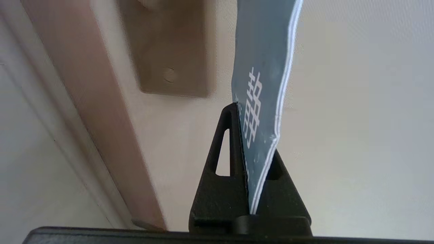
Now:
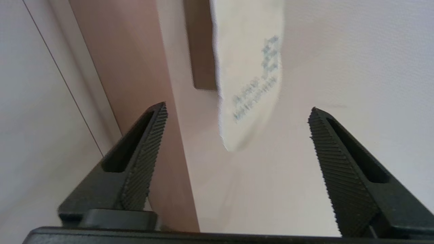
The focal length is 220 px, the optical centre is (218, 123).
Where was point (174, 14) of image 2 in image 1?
[113, 10]
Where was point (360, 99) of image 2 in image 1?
[303, 100]
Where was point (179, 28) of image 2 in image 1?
[120, 26]
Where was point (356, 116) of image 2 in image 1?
[301, 115]
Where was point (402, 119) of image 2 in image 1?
[341, 119]
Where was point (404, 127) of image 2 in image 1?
[343, 127]
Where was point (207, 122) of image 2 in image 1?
[161, 122]
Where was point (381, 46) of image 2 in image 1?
[318, 49]
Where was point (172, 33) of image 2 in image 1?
[113, 30]
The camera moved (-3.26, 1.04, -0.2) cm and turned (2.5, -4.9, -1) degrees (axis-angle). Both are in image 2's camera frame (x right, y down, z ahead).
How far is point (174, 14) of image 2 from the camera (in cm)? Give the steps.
In image 1: (113, 10)
Lens distortion: small
Corrected for the turn = (113, 10) rotated by (-2.5, 4.9, 1) degrees = (139, 24)
Shift in x = 139 − 174 = -35 px
Pixels from centre = 139 − 218 = -79 px
Depth = (focal length × move right − pixels from centre × move ahead) / shift = (220 × (-3.26) − (-79) × (-0.2)) / (-35) = (-717.2 − 15.8) / (-35) = -733 / (-35) = 20.9 cm
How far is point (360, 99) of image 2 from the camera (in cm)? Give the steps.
In image 1: (303, 100)
Lens distortion: small
Corrected for the turn = (303, 100) rotated by (-2.5, 4.9, 1) degrees = (325, 111)
Shift in x = 325 − 360 = -35 px
Pixels from centre = 325 − 218 = 107 px
Depth = (focal length × move right − pixels from centre × move ahead) / shift = (220 × (-3.26) − 107 × (-0.2)) / (-35) = (-717.2 − (-21.4)) / (-35) = -695.8 / (-35) = 19.9 cm
